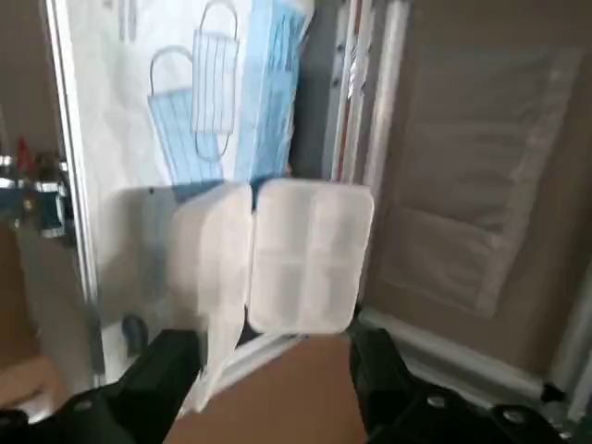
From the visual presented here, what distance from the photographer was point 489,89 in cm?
20.6

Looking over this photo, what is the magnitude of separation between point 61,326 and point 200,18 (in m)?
0.161

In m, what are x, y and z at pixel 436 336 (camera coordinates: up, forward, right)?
(-0.081, 0.260, 0.100)

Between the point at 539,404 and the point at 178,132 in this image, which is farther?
the point at 539,404

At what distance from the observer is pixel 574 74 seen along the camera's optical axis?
7.15 inches

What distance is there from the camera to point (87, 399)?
9.1cm

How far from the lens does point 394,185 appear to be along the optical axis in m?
0.255

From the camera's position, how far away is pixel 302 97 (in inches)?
9.45

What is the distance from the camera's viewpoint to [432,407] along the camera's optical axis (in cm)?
8.9

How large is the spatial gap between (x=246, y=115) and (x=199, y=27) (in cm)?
4.9

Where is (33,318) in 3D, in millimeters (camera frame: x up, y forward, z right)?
(-58, 223, -166)

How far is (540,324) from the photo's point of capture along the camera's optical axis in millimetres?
213

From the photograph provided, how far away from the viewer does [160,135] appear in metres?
0.171

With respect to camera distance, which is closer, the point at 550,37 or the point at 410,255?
the point at 550,37

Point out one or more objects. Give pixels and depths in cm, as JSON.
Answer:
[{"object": "open silver aluminium case", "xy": [67, 120], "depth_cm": 11.9}]

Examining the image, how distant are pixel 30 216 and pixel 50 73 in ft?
0.164

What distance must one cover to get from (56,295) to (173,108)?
105 millimetres

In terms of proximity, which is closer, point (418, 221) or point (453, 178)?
point (453, 178)
